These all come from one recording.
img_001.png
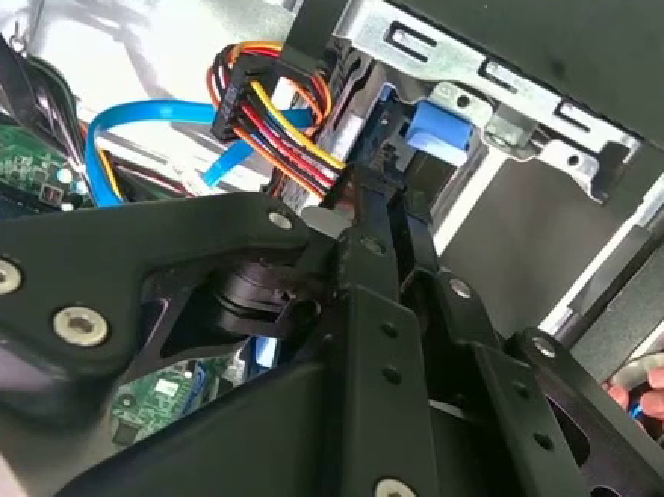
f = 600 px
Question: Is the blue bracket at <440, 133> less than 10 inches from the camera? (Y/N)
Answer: Y.

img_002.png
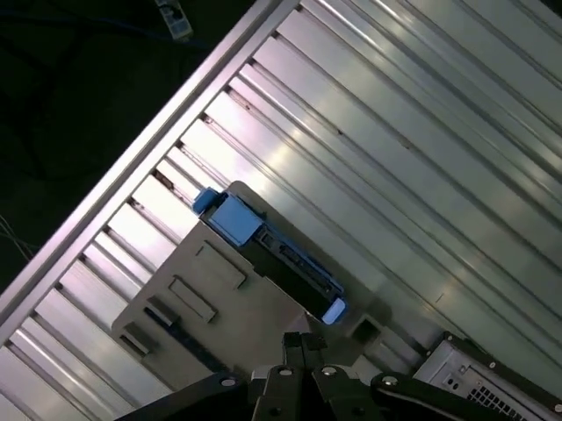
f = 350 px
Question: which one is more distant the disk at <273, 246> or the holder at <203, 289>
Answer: The holder.

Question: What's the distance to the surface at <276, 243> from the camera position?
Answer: About 8.5 inches.

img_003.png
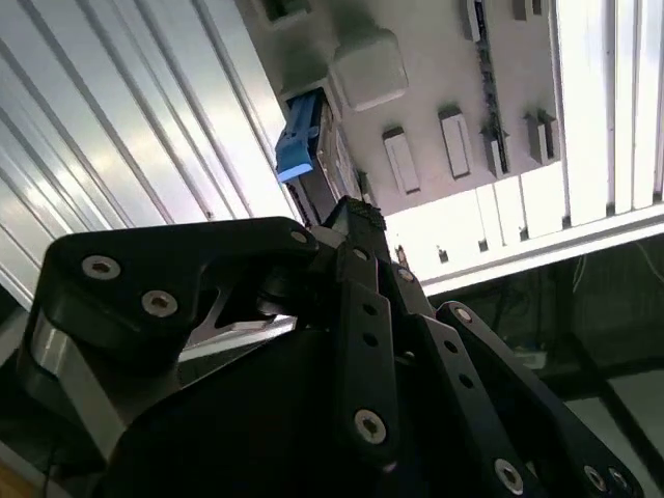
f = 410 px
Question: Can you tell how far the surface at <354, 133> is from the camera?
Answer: About 13.4 inches.

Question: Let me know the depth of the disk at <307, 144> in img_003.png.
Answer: About 7.9 inches.

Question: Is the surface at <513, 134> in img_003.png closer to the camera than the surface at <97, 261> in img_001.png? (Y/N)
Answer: N.

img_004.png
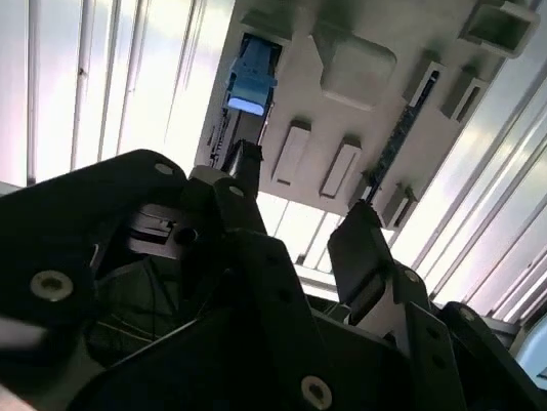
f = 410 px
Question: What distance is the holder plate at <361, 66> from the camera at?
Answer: About 7.5 inches.

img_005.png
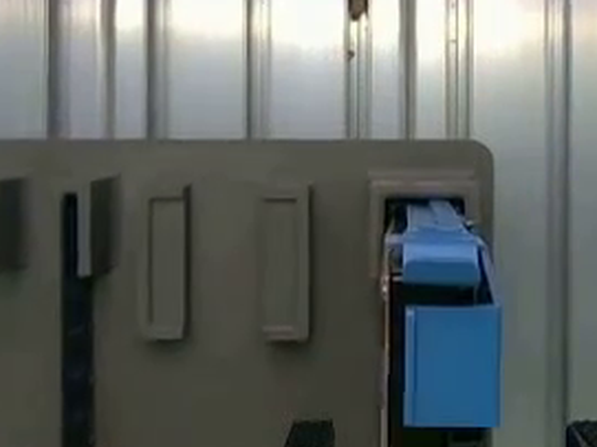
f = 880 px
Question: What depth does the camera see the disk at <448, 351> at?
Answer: About 7.5 inches.

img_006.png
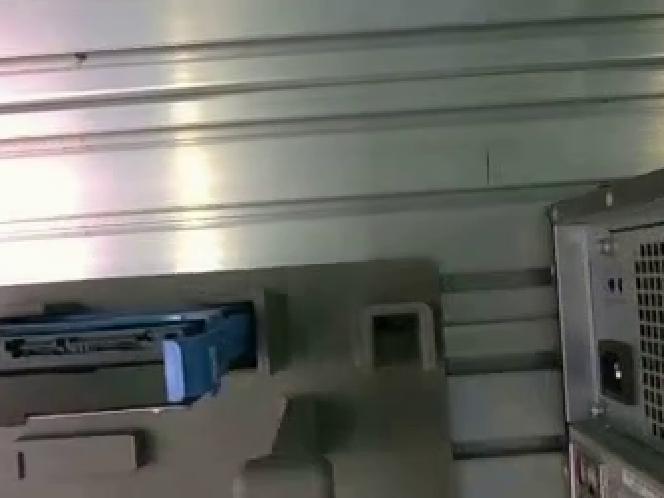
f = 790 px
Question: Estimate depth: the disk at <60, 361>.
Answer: About 8.7 inches.

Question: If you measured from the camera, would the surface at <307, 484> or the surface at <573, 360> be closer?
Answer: The surface at <307, 484>.

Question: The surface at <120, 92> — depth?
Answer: About 15.0 inches.

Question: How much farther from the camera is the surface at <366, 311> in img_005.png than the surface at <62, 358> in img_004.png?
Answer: 11.2 inches.

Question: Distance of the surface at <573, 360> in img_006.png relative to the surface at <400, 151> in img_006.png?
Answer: About 5.0 inches.

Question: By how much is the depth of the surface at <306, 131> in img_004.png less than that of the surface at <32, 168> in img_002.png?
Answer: 33.8 inches.

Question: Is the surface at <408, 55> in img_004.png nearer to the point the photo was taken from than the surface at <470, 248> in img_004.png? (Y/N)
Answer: Y.

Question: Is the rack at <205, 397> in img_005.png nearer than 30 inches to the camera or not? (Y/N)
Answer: Y.

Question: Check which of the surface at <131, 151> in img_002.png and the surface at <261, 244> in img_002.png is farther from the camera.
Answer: The surface at <131, 151> in img_002.png.

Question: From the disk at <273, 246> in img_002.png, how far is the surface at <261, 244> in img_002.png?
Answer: About 0.3 inches.

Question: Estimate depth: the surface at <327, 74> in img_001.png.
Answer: About 8.6 inches.

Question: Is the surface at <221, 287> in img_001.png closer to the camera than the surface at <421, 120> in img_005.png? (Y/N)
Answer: Y.

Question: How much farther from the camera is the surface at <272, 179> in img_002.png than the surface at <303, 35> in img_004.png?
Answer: 2.5 inches.

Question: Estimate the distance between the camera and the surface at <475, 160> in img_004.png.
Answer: About 14.6 inches.

